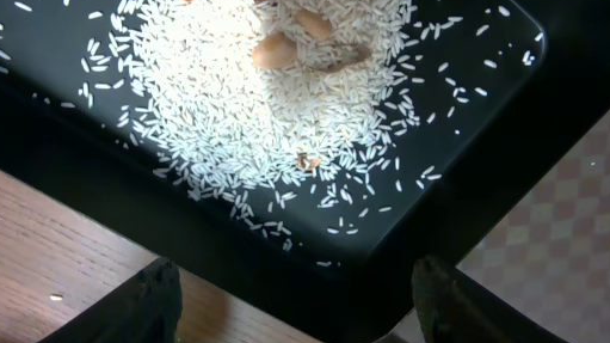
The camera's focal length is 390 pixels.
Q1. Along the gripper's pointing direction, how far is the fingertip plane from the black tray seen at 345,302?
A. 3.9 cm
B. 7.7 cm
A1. B

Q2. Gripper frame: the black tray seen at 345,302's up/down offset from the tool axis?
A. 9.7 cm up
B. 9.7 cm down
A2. B

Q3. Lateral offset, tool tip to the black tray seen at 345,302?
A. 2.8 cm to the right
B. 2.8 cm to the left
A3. A

